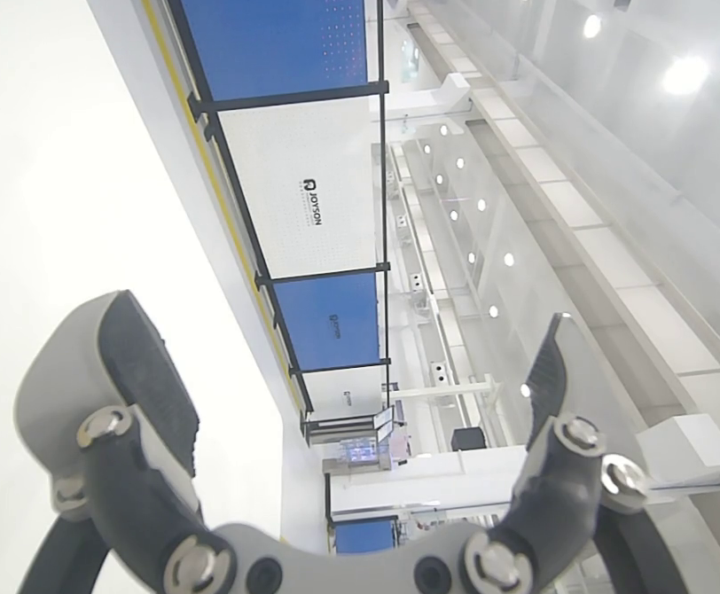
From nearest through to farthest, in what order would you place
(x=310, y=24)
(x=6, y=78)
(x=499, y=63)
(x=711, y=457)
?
(x=6, y=78), (x=310, y=24), (x=711, y=457), (x=499, y=63)

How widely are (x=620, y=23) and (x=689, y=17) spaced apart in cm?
98.1

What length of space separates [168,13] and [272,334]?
2.19 meters

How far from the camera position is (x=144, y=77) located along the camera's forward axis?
1664 mm

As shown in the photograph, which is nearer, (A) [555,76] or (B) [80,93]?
(B) [80,93]

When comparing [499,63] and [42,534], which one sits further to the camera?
[499,63]

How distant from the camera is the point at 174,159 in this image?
1.89 meters

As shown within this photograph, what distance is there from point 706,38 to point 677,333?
119.74 inches

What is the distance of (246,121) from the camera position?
2109 mm

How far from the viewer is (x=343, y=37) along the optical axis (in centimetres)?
203.4

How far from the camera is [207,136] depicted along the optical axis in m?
2.18

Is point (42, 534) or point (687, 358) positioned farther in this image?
point (687, 358)

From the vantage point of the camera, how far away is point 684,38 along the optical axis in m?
4.35

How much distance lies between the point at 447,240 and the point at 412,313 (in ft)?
5.72

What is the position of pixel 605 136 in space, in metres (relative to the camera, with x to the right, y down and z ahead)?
(3.148, -2.072, 5.312)

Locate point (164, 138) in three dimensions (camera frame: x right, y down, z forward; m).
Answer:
(-0.885, -0.716, 1.805)

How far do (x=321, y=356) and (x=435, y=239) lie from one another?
4925 mm

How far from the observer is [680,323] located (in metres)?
4.02

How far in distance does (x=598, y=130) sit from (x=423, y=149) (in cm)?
340.2

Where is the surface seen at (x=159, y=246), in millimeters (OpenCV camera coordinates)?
(-236, -60, 472)

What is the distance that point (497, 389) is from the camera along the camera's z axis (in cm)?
611.8

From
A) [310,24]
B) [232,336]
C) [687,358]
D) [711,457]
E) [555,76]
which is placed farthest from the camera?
[555,76]

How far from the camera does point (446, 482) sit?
5.02m
